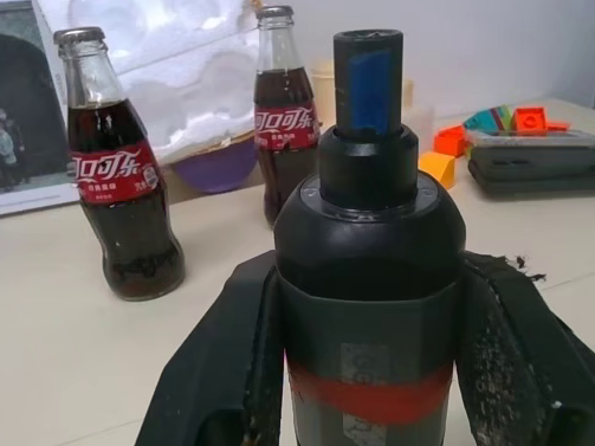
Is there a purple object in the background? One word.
Yes
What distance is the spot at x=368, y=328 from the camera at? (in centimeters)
approx. 7.7 centimeters
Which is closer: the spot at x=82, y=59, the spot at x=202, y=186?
the spot at x=82, y=59
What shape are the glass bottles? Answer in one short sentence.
They are curvy, with narrow necks and wider bodies.
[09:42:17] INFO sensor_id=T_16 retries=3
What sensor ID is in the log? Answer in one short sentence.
The sensor ID is T_16.
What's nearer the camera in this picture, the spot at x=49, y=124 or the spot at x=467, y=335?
the spot at x=467, y=335
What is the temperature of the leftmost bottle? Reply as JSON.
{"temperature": null, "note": "can't tell from the photo"}
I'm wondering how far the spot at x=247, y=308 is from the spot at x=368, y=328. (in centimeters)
approx. 2.0 centimeters
